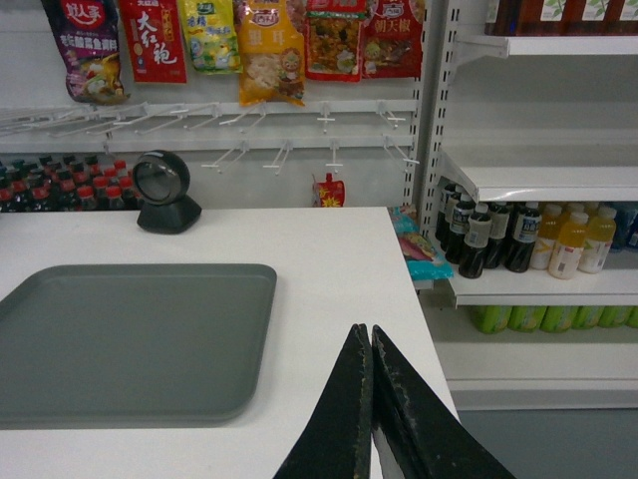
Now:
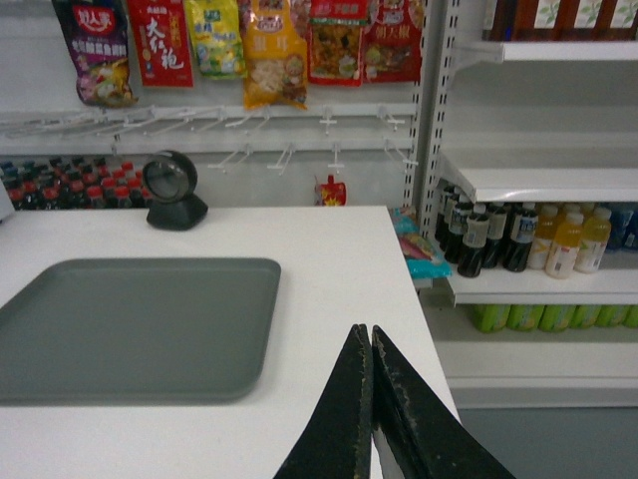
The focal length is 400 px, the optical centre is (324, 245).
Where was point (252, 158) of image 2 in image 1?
[248, 156]
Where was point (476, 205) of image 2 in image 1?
[478, 204]
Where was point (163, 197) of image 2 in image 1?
[155, 199]
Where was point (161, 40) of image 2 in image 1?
[153, 34]
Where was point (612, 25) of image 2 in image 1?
[621, 18]
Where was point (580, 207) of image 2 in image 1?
[584, 206]
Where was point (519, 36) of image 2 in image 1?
[525, 30]
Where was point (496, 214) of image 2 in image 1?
[499, 213]
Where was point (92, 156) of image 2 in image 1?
[83, 154]
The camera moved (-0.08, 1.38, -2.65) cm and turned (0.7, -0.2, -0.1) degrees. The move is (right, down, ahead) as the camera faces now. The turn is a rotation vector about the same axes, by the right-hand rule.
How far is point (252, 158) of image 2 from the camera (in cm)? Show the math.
Match in image 1: (248, 156)
Lens distortion: small
Corrected for the turn = (248, 156) rotated by (-0.7, 0.2, 0.1) degrees = (250, 161)
Disparity in y = 161 - 158 = 3 px, too small to triangulate
Depth ≈ 120.1 cm
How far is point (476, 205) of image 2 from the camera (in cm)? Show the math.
Match in image 1: (478, 204)
Lens distortion: small
Corrected for the turn = (478, 204) rotated by (-0.7, 0.2, 0.1) degrees = (479, 209)
Disparity in y = 209 - 205 = 4 px, too small to triangulate
Depth ≈ 104.2 cm
